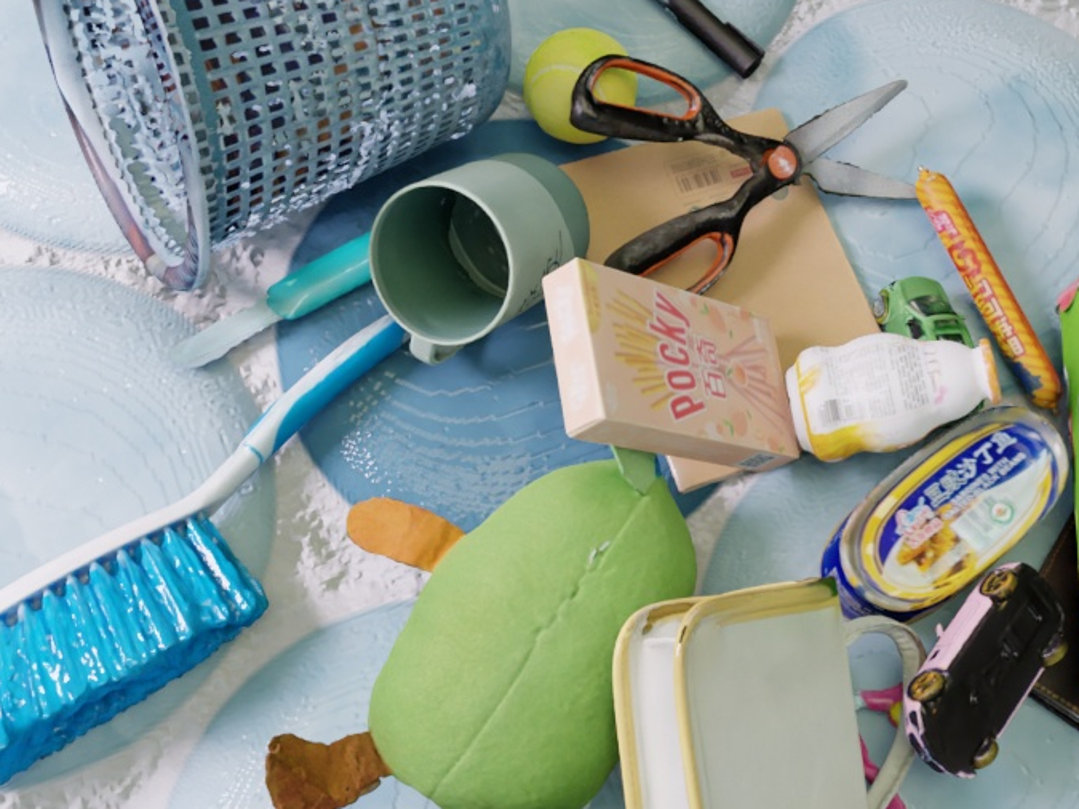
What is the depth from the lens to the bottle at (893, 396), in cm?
77.5
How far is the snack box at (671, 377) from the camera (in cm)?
74.5
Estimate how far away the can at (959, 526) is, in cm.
78.4
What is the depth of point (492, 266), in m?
0.73
